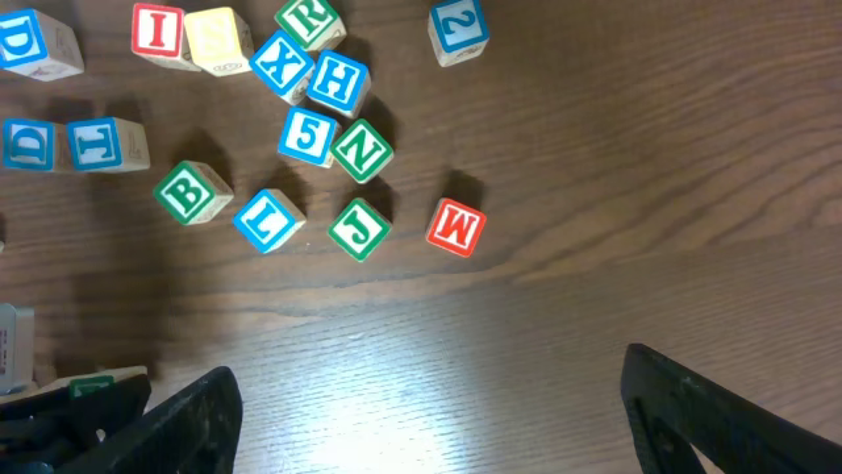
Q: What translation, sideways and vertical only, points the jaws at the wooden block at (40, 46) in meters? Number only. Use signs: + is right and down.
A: [-0.229, -0.068]
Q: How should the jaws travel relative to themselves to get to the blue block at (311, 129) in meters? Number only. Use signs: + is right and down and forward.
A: [-0.067, -0.021, 0.196]
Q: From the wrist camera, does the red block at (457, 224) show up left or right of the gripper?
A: right
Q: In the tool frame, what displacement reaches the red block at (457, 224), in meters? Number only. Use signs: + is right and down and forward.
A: [0.024, 0.036, 0.179]
